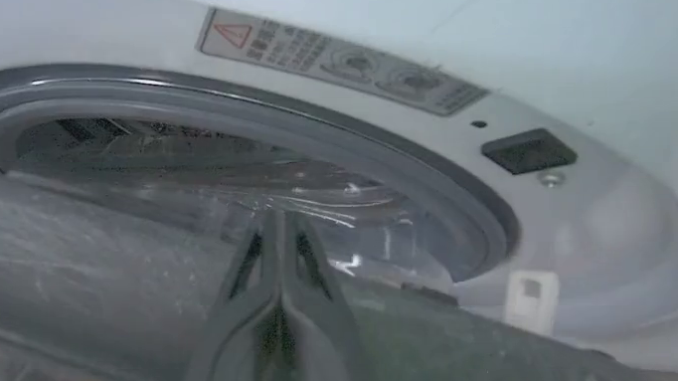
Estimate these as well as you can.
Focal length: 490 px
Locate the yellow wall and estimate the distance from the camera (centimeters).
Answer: I can't find the yellow wall in this picture.
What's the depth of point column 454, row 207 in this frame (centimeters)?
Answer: roughly 22.8 cm
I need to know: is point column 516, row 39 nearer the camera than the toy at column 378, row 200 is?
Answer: No toy in view, so I can't say.
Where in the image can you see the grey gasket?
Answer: column 194, row 97
